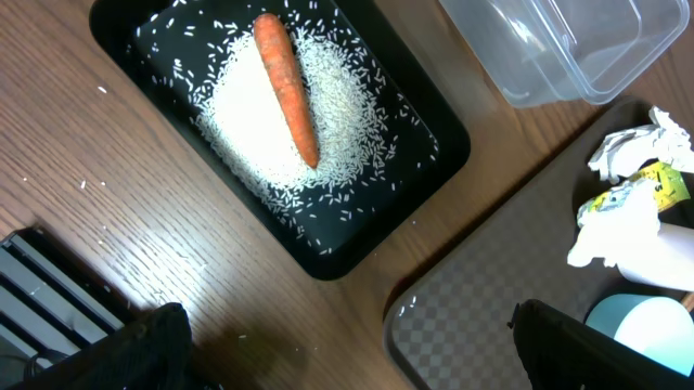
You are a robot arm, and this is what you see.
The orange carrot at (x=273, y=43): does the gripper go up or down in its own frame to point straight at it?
up
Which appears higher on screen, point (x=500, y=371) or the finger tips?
the finger tips
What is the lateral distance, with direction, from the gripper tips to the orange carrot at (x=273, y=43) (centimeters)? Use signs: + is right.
-6
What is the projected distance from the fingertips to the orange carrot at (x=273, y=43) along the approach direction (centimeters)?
23
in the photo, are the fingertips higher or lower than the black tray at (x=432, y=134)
lower
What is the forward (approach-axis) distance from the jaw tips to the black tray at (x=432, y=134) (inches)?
10
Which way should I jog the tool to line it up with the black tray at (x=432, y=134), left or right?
right
